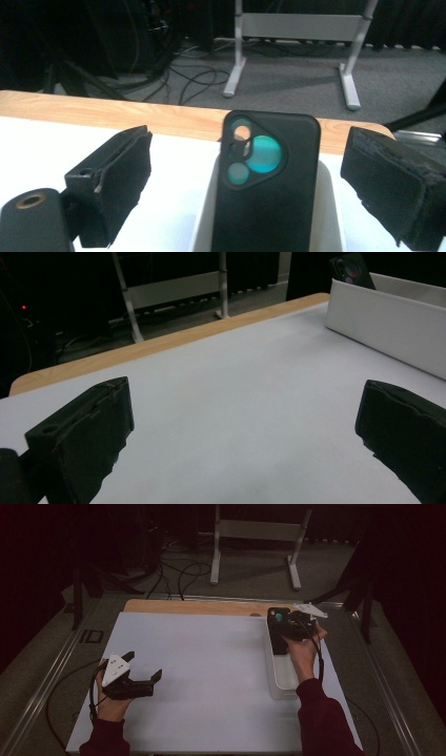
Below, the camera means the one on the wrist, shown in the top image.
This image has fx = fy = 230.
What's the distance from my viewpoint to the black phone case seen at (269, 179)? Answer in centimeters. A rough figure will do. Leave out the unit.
18

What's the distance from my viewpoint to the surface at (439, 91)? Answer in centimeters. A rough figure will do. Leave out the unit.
99

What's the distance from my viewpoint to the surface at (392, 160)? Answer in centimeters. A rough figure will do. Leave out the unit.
7

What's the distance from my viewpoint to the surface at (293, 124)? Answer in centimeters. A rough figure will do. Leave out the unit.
17

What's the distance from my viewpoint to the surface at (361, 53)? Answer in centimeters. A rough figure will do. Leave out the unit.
179

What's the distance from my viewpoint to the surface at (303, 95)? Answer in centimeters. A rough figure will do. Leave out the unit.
145

